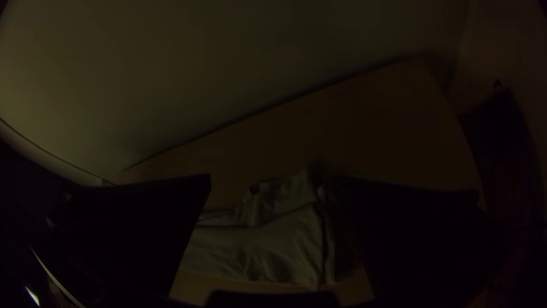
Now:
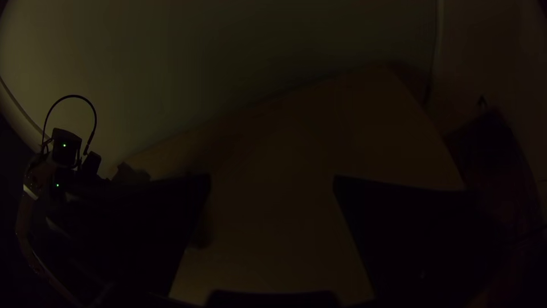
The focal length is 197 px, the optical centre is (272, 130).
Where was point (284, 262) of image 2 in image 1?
[323, 282]
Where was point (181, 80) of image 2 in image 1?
[187, 88]
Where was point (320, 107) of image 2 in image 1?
[354, 115]
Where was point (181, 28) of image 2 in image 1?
[177, 31]
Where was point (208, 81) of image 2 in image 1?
[219, 86]
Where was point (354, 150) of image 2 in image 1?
[392, 172]
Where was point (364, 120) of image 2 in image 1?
[403, 135]
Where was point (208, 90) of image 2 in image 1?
[221, 95]
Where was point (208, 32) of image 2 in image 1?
[214, 32]
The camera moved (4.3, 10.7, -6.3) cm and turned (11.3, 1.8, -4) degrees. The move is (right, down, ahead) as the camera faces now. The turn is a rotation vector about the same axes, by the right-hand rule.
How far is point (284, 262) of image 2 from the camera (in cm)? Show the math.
Match in image 1: (323, 282)
Lens distortion: too large to triangulate
Depth: about 26.7 cm
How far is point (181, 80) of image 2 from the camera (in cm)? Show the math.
Match in image 1: (187, 88)
Lens distortion: too large to triangulate
Depth: about 47.6 cm
